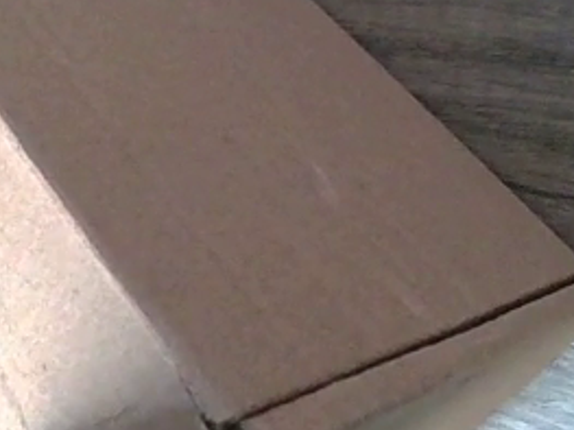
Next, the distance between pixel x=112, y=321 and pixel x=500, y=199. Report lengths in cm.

8.4 centimetres

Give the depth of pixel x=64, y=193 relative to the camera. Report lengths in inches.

3.6 inches

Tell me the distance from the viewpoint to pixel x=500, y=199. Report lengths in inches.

5.8 inches

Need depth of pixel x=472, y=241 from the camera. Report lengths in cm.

12.8 centimetres

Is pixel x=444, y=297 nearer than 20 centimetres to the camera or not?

yes

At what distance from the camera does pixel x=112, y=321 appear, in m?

0.085 metres

